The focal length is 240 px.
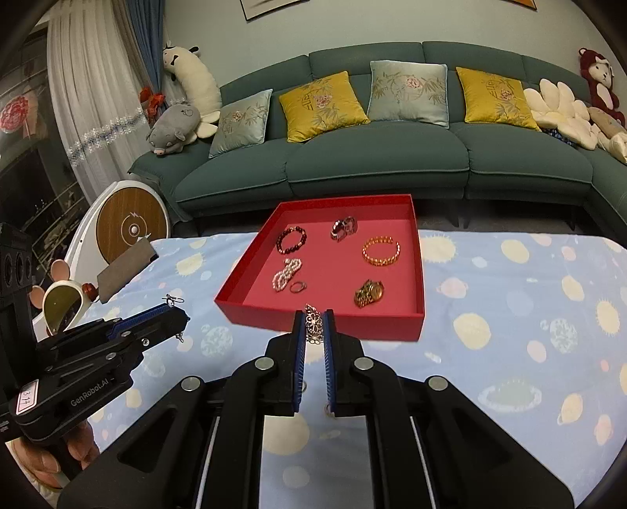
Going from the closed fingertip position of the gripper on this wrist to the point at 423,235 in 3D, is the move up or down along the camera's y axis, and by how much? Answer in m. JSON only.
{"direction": "up", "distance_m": 0.067}

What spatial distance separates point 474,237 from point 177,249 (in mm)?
608

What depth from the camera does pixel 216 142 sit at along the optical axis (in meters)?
1.30

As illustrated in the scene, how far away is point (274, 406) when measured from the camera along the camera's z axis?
0.213 ft

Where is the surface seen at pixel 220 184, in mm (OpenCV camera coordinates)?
(-439, -328, 1038)

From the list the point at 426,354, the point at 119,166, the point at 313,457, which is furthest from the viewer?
the point at 119,166

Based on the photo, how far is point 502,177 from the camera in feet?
2.08

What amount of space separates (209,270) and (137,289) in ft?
0.67

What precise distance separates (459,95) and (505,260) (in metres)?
1.15

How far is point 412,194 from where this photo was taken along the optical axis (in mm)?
855

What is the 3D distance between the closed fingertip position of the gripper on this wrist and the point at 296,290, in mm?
204

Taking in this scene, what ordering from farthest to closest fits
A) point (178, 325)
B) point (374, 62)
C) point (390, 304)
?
1. point (374, 62)
2. point (390, 304)
3. point (178, 325)

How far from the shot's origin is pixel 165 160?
1.13m

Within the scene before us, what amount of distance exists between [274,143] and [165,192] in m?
0.68

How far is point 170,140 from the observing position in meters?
1.06

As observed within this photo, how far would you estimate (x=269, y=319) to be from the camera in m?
0.27

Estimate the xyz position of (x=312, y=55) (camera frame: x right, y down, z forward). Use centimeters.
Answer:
(-0.8, -125.0, 113.9)

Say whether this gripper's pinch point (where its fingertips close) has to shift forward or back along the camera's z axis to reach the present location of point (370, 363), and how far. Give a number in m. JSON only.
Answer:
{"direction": "back", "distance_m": 0.053}

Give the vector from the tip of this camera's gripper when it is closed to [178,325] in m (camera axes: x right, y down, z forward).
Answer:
(-0.092, 0.012, 0.011)

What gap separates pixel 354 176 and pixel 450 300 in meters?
0.67

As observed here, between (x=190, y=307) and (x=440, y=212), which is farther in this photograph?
(x=440, y=212)

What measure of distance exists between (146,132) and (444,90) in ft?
6.09

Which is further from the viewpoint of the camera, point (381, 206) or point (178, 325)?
point (381, 206)

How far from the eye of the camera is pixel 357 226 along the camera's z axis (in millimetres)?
415

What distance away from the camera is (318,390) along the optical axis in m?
0.22

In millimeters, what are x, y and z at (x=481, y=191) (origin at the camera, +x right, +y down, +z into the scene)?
(640, -239, 736)

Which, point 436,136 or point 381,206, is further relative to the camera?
point 436,136
